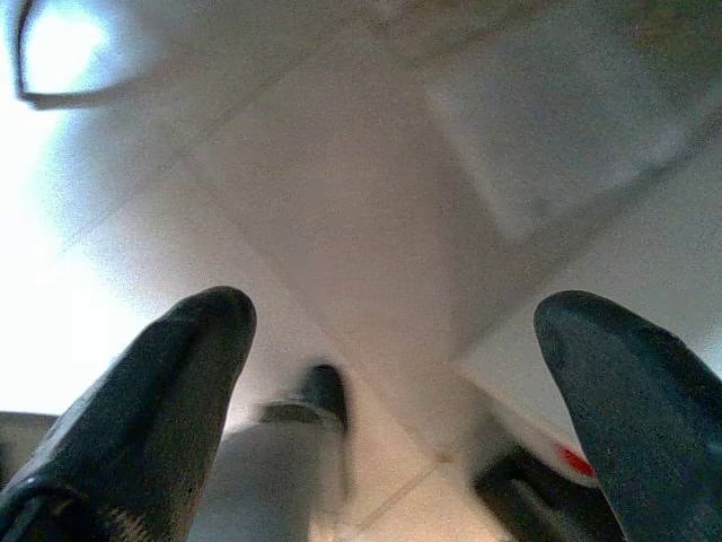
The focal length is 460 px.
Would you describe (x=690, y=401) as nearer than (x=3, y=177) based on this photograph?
Yes

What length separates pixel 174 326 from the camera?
0.245 ft

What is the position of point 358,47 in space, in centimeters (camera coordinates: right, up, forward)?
(-0.5, 29.3, 61.4)

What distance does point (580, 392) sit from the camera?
3.41 inches

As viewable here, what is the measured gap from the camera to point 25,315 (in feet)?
2.00

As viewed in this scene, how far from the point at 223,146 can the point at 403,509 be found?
0.54 meters

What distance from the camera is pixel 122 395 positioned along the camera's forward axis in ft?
0.20

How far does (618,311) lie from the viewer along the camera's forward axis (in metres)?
0.08

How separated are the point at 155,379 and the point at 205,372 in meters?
0.01

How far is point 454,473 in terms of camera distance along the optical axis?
1.991 feet

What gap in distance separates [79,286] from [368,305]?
386 mm

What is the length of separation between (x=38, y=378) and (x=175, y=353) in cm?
68.6

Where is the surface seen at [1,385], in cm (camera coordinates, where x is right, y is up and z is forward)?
(-48.0, -16.0, 60.8)

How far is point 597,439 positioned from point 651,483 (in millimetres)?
14

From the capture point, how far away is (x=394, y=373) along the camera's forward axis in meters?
0.61

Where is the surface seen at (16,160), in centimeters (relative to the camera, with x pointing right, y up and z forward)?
(-46.1, 14.0, 60.8)

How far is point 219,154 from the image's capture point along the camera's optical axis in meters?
0.61

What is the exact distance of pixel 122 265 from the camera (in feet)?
1.99

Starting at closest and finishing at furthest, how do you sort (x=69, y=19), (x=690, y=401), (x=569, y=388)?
(x=690, y=401) < (x=569, y=388) < (x=69, y=19)

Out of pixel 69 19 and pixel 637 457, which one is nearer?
pixel 637 457

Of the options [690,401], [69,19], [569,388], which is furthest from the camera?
[69,19]
